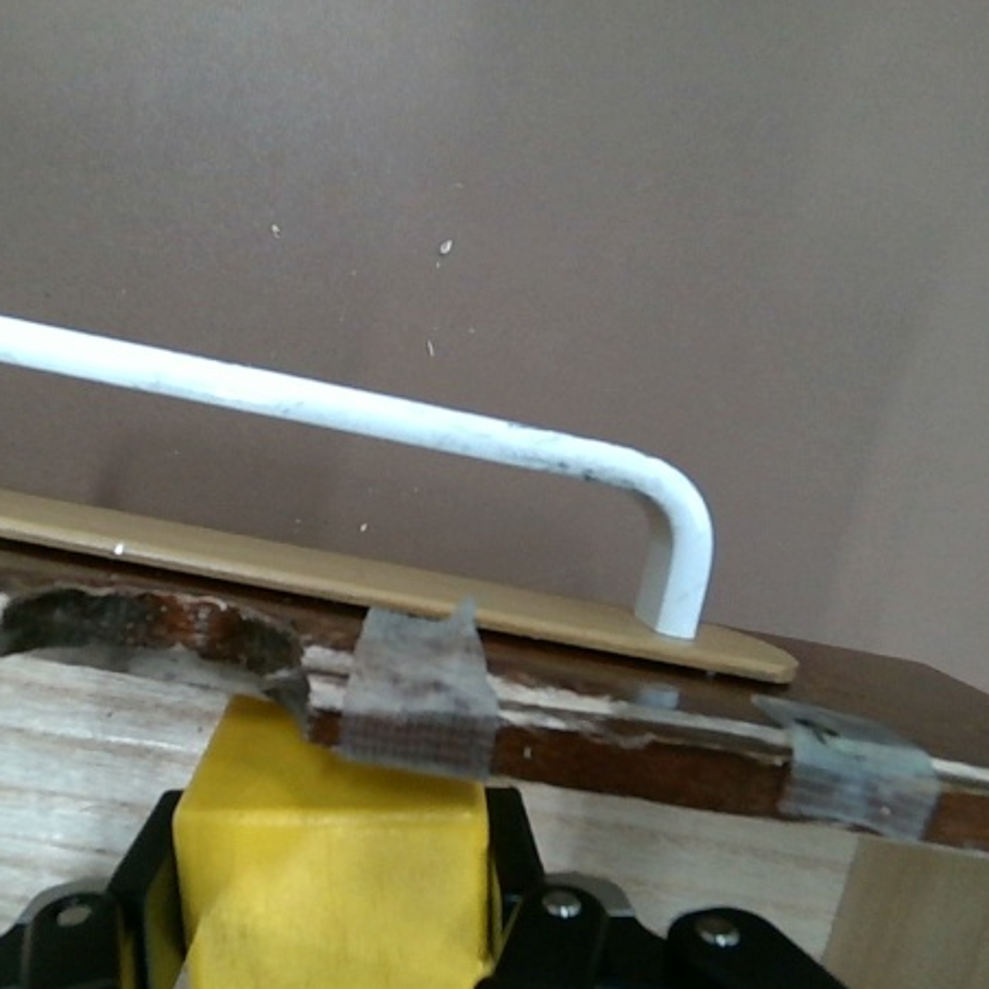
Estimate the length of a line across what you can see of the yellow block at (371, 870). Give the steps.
Physical size ≈ 4.9 cm
Edge pixels: (177, 870), (492, 870)
Apparent size = 492 - 177 = 315 px
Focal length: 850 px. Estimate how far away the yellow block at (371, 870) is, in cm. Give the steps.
Depth = focal length · physical size / apparent size = 850 · 4.9 / 315 = 13.2 cm
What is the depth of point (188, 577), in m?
0.130
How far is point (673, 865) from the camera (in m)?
0.187
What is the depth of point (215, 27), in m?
0.257
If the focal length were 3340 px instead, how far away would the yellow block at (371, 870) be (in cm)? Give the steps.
Depth = focal length · physical size / apparent size = 3340 · 4.9 / 315 = 52.0 cm
